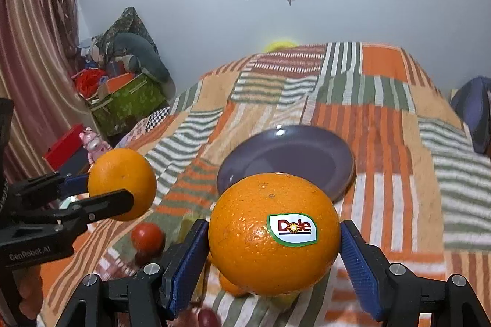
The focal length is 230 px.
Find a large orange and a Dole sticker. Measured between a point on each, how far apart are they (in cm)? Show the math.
Large orange: at (263, 262), depth ≈ 8.6 cm
Dole sticker: at (288, 229), depth ≈ 9.0 cm
Difference in the image plane ≈ 1.6 cm
Depth difference = 9.0 − 8.6 = 0.4 cm
Distance = √(difference in the image plane² + depth difference²) = √(1.6² + 0.4²) = 1.6 cm
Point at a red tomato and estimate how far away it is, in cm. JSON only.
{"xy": [147, 237], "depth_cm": 25.3}
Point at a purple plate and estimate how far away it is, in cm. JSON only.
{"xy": [315, 154], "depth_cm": 32.8}
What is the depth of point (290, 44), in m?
1.18
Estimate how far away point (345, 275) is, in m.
0.19
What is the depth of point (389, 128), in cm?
35.7
